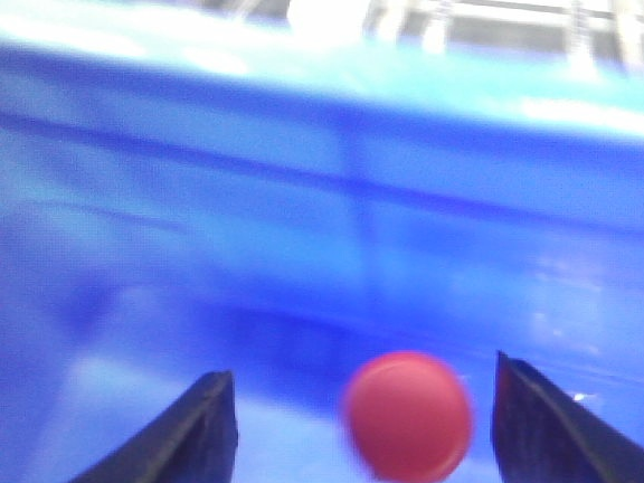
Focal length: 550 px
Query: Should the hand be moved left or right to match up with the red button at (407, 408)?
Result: right
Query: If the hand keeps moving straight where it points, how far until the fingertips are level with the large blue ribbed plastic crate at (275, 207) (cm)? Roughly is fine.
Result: 7 centimeters
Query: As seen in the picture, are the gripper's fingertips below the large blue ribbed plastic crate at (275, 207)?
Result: yes
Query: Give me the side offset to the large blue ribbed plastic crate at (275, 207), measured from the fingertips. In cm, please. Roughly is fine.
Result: left 3 centimeters
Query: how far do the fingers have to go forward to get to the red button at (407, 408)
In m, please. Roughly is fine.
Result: 0.05 meters
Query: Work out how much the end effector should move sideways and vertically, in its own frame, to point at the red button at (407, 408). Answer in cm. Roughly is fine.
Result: right 1 centimeter; down 4 centimeters
